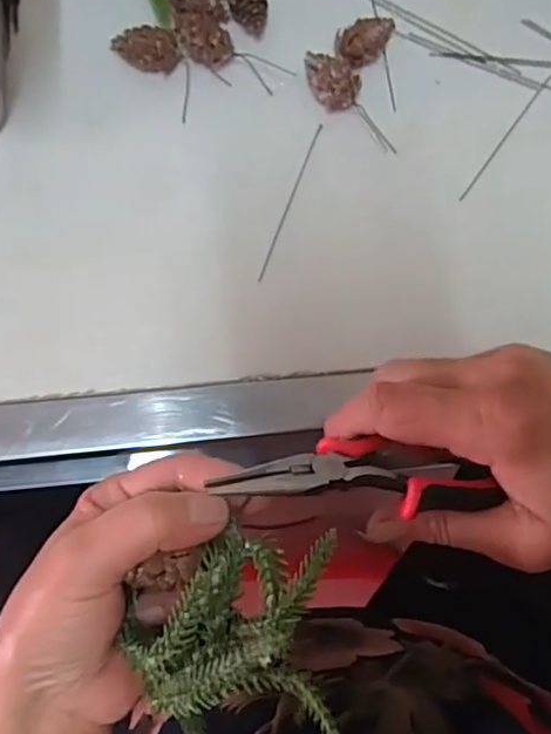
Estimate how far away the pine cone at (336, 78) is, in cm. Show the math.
Endpoints: (331, 55), (331, 112)
Physical span ≈ 3.2 cm
Apparent span = 112 - 55 = 57 px
Focal length ≈ 650 px
Distance from the camera = focal length * physical span / apparent span = 650 * 3.2 / 57 = 36.5 cm
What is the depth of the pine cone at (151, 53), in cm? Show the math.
Endpoints: (110, 47), (182, 54)
Physical span ≈ 4.0 cm
Apparent span = sqrt((182 - 110)^2 + (54 - 47)^2) = 72 px
Distance from the camera = focal length * physical span / apparent span = 650 * 4.0 / 72 = 36.1 cm
